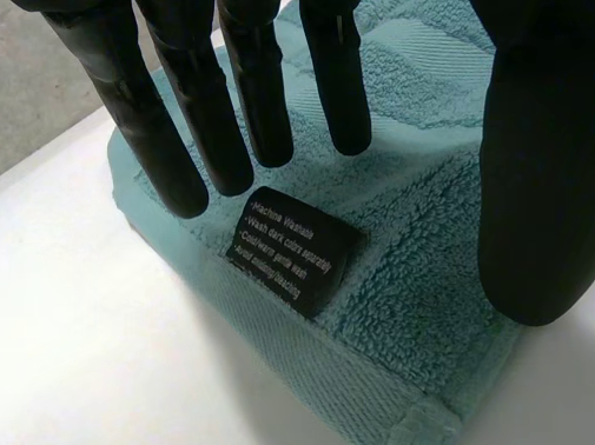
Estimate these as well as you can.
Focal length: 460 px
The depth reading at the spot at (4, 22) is 24 in.
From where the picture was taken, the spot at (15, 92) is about 25 in away.
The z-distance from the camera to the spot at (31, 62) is 25 in.
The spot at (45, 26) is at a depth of 25 in.
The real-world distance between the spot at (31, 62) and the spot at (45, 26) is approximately 2 in.
